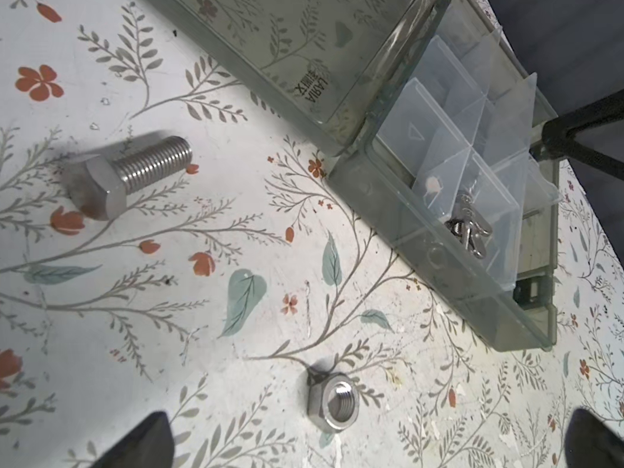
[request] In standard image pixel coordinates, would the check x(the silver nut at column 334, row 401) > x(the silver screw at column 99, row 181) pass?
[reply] Yes.
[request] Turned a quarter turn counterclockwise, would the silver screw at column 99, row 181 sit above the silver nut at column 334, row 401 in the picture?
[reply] No.
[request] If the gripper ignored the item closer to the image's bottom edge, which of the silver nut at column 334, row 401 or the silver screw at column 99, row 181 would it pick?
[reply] The silver screw.
